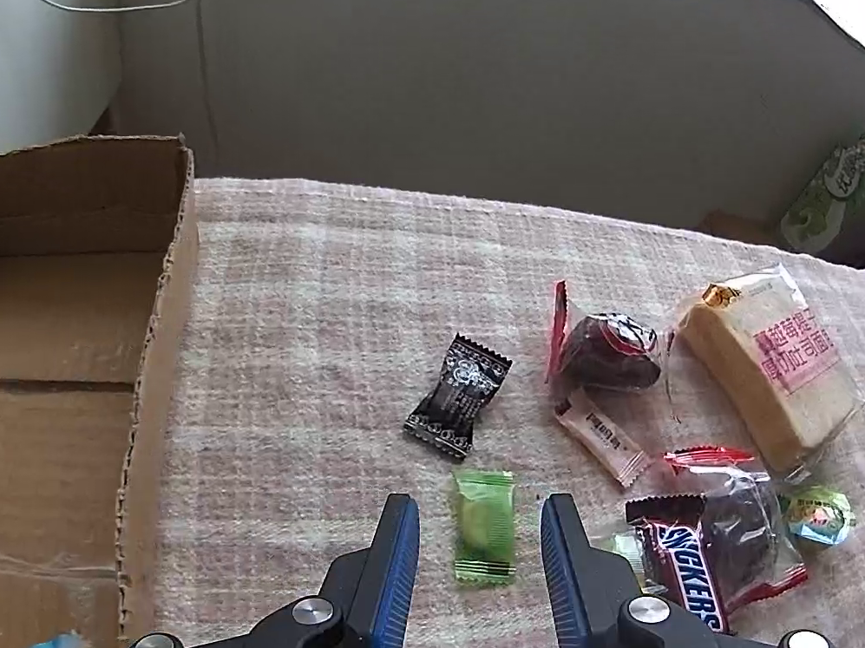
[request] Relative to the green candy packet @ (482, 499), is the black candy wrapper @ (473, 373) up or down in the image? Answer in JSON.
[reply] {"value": "up"}
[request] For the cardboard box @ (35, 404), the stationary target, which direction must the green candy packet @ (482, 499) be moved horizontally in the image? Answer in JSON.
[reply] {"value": "left"}
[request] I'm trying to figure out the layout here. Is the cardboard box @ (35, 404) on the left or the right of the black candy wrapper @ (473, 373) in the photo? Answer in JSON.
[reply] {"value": "left"}
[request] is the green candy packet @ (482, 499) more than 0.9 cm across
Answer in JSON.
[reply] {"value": true}
